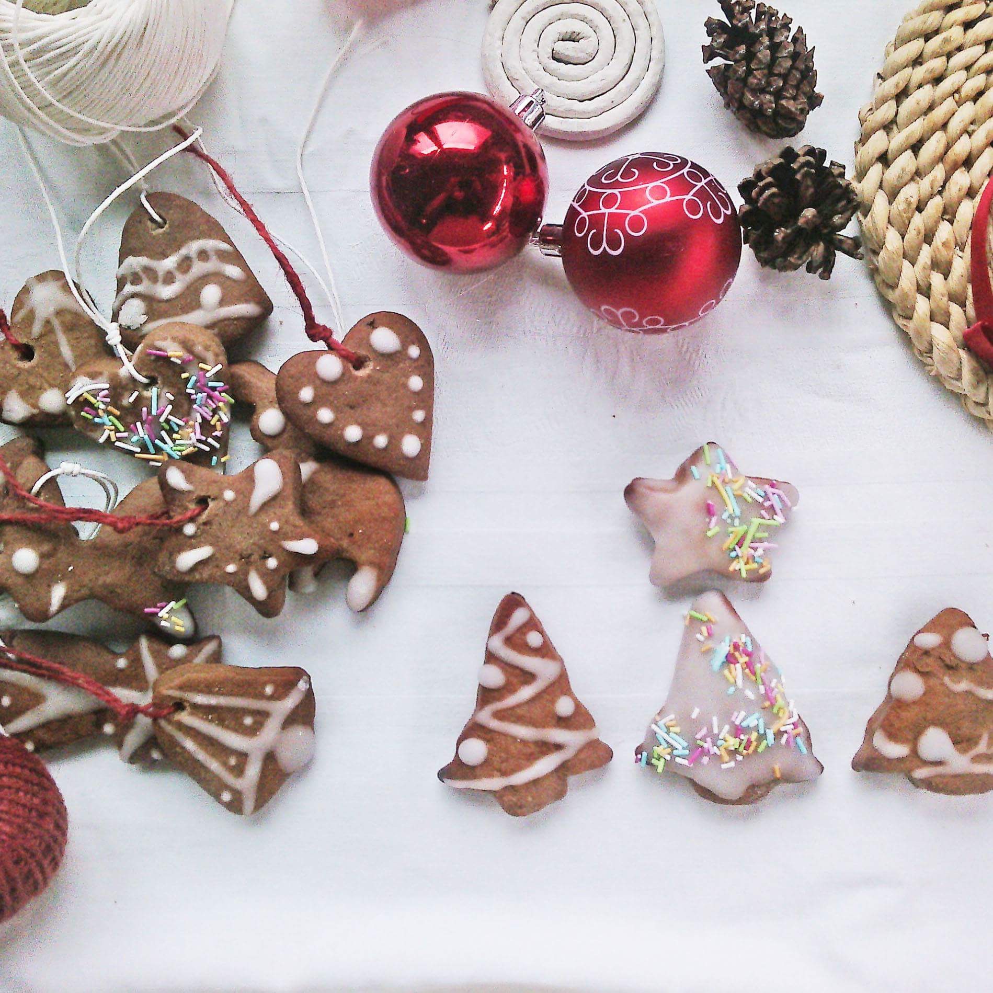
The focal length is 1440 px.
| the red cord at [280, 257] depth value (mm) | 470 |
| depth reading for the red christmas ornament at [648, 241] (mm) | 448 |
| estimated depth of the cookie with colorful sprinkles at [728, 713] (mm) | 480 |
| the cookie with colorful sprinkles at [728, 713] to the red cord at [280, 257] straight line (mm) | 211 |
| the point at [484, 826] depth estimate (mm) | 488 |
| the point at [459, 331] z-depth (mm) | 500 |
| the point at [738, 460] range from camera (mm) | 498 |
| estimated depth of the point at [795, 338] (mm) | 498 |
